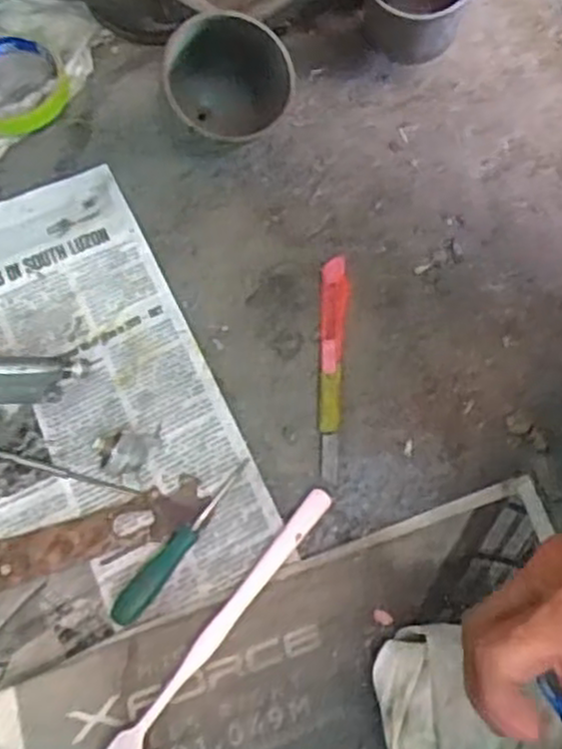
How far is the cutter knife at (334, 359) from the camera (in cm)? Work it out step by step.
Opposite edges: (336, 256), (328, 490)
Physical span across the line of sight ≈ 15.7 cm
Span in pixels = √((336 - 328)² + (490 - 256)²) = 234 px
Focal length ≈ 770 px
Depth = focal length · physical span / span in pixels = 770 · 15.7 / 234 = 51.7 cm
